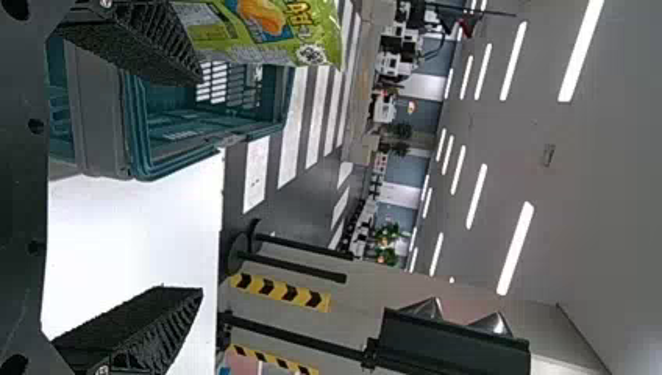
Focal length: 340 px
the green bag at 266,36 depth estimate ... 37 centimeters
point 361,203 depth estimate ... 1303 centimeters
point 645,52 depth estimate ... 248 centimeters
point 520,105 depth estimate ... 490 centimeters
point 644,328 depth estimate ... 202 centimeters
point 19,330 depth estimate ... 12 centimeters
